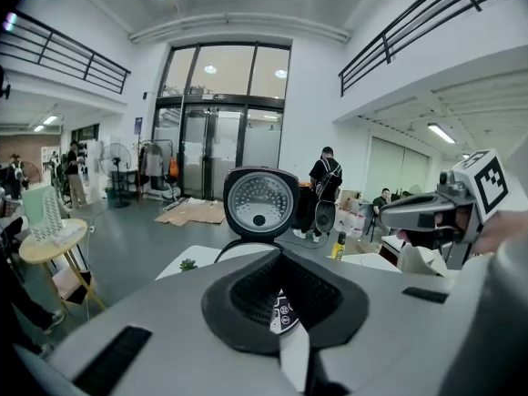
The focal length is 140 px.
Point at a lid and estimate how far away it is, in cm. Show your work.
Location: (259, 203)
Opposite edges: (223, 204), (297, 204)
Size in pixels = 297 − 223 = 74 px
True size ≈ 25.9 cm
Depth = focal length × true size ÷ size in pixels = 140 × 25.9 ÷ 74 = 49.0 cm
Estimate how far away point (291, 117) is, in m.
2.997
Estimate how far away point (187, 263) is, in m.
0.432
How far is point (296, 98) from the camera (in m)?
2.917
